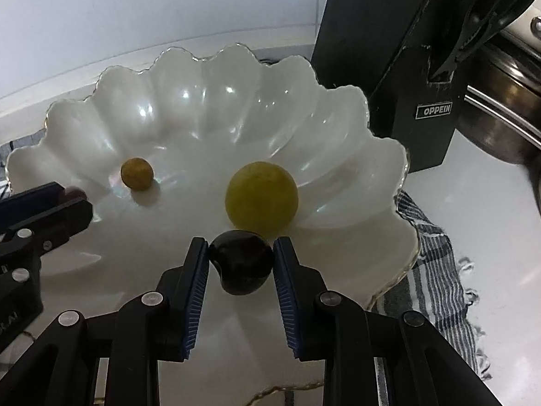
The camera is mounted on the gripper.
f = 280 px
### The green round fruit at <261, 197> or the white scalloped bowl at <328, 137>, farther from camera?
white scalloped bowl

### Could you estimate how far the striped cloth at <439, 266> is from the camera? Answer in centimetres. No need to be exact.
17

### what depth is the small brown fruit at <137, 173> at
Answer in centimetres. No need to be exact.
22

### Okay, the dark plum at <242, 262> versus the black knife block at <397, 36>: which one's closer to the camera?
dark plum

